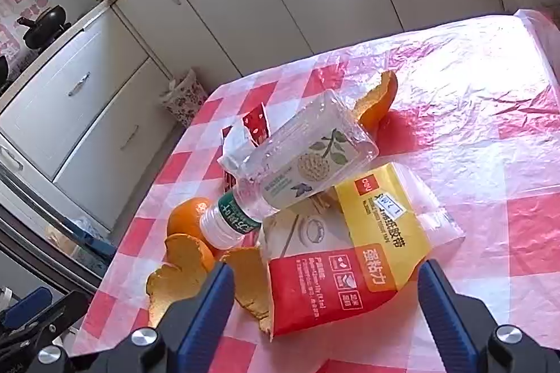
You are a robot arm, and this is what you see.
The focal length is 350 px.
Operator: Toward the bottle at (293, 160), how far does the packet at (355, 256) need to go in each camera direction: left/right, up/down, forward/back? (Unit: cm)
Robot: Left by 4.2 centimetres, up by 6.1 centimetres, forward by 3.9 centimetres.
Operator: Is the packet at (355, 256) narrow enough relative to a 8 centimetres gripper opening? Write 1 for yes and 0 for no.
Robot: 0
